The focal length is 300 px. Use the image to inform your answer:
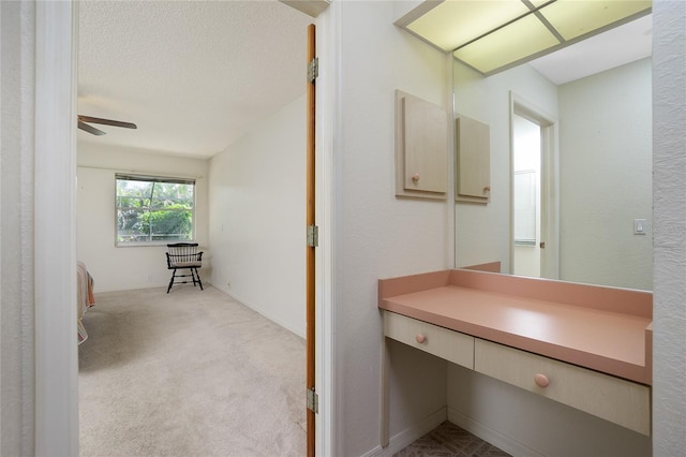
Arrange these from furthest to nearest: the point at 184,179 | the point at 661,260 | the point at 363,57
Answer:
the point at 184,179 > the point at 363,57 > the point at 661,260

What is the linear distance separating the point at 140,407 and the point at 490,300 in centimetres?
215

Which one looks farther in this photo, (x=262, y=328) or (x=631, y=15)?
(x=262, y=328)

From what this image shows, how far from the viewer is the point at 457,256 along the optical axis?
1.78 m

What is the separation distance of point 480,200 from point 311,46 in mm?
1200

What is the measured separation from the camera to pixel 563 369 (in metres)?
0.90

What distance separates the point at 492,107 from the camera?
5.50 feet

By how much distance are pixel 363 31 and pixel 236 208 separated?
3800 millimetres

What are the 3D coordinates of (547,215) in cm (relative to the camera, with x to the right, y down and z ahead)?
(100, -7, 147)

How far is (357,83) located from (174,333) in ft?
10.3

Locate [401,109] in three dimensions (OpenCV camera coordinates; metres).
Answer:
(0.29, -0.59, 1.49)

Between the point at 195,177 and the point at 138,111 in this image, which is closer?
the point at 138,111

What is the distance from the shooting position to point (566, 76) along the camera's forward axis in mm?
1366

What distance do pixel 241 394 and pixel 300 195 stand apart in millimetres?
1792

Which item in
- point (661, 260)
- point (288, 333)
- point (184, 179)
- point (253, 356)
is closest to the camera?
point (661, 260)

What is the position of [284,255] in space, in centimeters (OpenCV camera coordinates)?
(-65, 30, 336)

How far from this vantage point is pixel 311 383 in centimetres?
139

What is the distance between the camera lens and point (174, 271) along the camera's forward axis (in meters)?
5.29

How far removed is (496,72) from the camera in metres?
1.65

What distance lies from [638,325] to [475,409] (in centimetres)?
94

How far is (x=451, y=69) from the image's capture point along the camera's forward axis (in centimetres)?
175

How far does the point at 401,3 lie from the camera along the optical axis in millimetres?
1451

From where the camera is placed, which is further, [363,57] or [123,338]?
[123,338]
